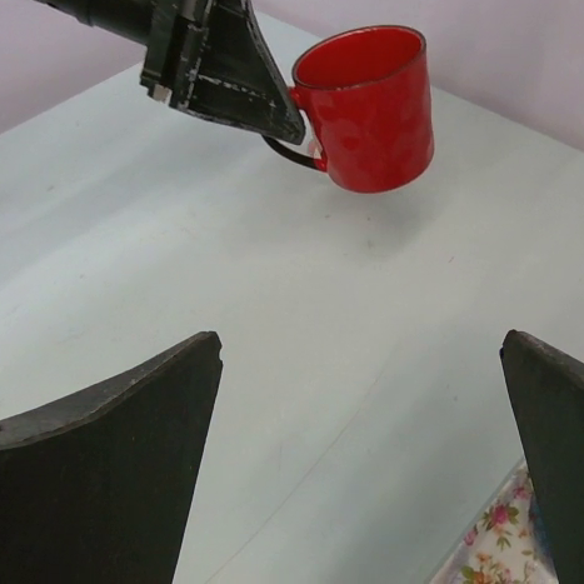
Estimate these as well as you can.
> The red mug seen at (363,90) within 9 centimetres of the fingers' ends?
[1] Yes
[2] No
2
